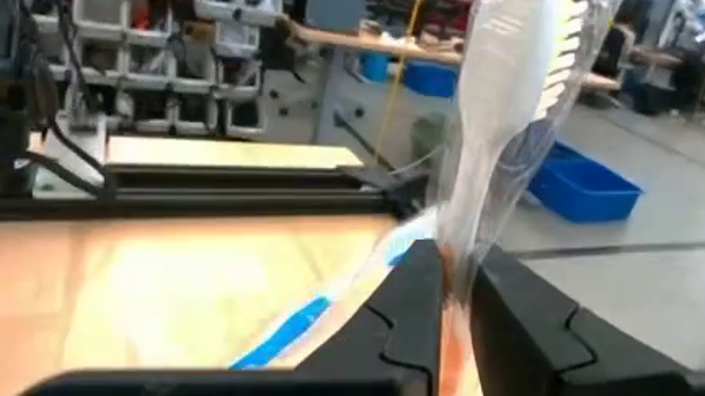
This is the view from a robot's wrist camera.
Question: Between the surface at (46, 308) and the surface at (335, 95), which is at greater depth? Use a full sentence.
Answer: Between the surface at (335, 95) and the surface at (46, 308), the one that lies farther from the camera is the surface at (335, 95).

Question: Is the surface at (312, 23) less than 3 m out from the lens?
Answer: yes

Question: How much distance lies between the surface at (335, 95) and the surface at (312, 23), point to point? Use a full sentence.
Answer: The surface at (312, 23) lies at a distance from the surface at (335, 95) of about 0.56 m.

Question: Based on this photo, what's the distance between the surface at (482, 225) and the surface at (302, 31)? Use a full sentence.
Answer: In the real scene, the surface at (482, 225) and the surface at (302, 31) are separated by 2.02 m, point to point.

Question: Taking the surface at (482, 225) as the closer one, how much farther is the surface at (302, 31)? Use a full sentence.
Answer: With the surface at (482, 225) set to zero depth, the surface at (302, 31) sits at 1.91 m.

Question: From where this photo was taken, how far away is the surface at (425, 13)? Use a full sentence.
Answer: In this image, the depth of the surface at (425, 13) is roughly 2.49 m.

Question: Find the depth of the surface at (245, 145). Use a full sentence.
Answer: The distance from the camera to the surface at (245, 145) is 0.66 m.

